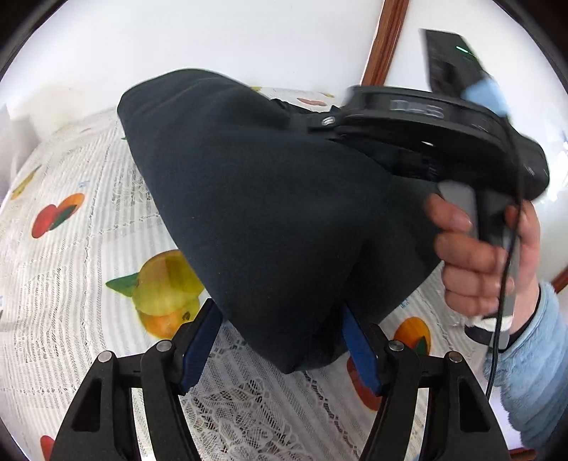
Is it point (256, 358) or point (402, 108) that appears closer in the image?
point (402, 108)

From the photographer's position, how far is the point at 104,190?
166 mm

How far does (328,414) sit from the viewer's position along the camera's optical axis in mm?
96

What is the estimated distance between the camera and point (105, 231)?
0.459 feet

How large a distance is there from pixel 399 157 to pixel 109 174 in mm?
281

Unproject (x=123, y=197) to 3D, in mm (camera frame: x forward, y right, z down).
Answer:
(166, -151, -48)

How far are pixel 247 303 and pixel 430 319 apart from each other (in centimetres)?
15.3

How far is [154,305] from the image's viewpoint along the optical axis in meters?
0.12

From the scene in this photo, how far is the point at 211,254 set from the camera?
101mm

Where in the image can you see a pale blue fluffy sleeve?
(532, 361)

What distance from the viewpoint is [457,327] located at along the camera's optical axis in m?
0.14

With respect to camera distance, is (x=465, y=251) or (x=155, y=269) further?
(x=155, y=269)

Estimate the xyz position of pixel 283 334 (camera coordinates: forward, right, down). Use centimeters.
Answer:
(9.6, 0.1, 4.1)

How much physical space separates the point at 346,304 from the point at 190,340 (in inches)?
2.91

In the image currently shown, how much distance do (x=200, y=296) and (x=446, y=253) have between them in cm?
15.3

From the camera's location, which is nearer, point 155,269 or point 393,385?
point 393,385

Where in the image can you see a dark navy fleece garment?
(269, 213)

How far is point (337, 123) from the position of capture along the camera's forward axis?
109 mm

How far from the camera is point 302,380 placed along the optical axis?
0.352 feet
